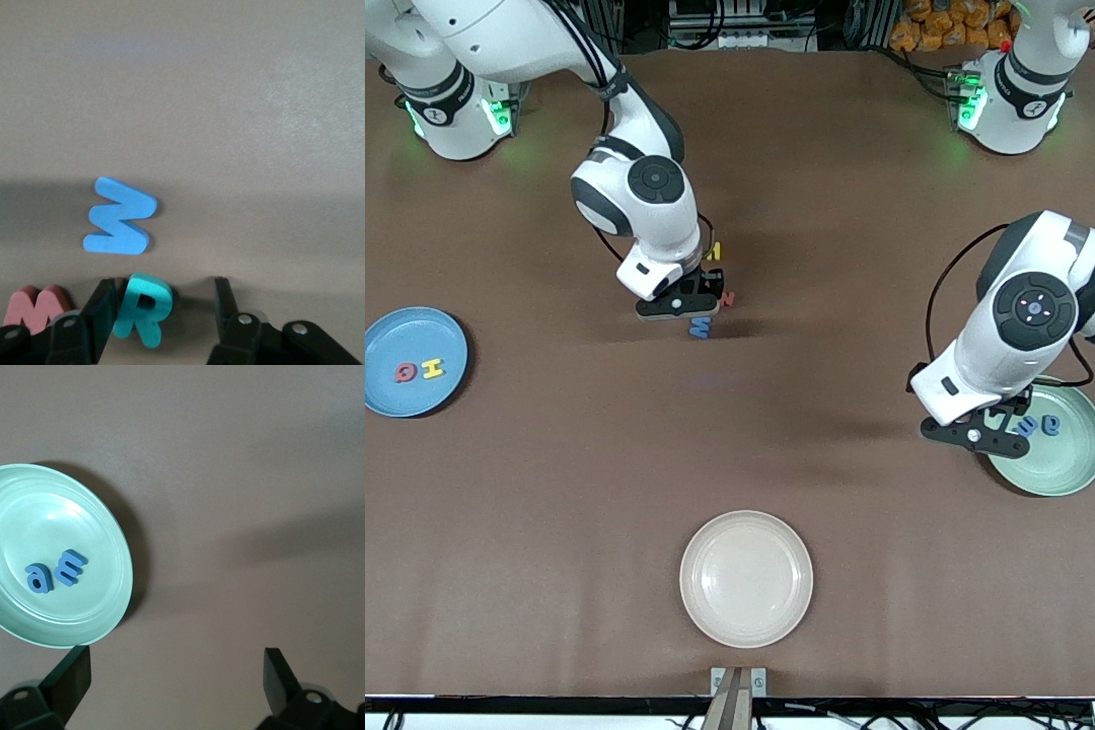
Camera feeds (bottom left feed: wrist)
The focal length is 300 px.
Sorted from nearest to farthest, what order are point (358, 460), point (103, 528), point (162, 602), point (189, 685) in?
point (358, 460), point (103, 528), point (162, 602), point (189, 685)

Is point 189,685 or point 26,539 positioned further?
point 189,685

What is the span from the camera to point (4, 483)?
0.300 meters

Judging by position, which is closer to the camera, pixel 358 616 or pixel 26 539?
pixel 358 616

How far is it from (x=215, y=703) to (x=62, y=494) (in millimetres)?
294

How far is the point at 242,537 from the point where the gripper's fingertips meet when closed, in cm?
15.4

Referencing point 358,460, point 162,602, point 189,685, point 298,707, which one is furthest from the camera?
point 189,685

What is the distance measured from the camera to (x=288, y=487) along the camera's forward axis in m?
0.262

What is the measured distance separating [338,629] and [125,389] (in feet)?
1.019

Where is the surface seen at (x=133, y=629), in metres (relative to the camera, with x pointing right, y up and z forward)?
(-0.056, -0.095, 0.340)

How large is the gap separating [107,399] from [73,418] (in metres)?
0.037

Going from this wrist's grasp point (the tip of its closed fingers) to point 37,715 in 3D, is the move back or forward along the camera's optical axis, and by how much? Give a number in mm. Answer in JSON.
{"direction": "back", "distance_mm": 73}

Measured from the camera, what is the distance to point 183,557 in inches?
11.88

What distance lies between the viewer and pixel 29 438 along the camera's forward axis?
0.966ft

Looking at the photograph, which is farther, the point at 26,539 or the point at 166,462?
the point at 26,539

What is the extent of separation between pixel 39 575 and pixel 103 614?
82 mm

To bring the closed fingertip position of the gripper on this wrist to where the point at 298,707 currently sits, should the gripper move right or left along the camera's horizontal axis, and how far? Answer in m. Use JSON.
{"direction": "right", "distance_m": 0.042}

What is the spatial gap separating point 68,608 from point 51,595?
24 mm

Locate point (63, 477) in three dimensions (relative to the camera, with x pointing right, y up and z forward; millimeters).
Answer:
(-109, 64, 275)

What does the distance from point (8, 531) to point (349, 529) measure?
0.346 m

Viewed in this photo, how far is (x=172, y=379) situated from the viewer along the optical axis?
10.00 inches

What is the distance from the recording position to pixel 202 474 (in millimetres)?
273

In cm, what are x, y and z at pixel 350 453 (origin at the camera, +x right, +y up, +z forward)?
(14.4, 8.0, 24.4)

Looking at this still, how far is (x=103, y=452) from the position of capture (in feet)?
0.933

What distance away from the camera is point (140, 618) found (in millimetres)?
334

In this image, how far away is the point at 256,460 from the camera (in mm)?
260

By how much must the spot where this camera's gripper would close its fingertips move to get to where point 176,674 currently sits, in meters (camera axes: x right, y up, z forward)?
(-0.005, -0.087, 0.185)
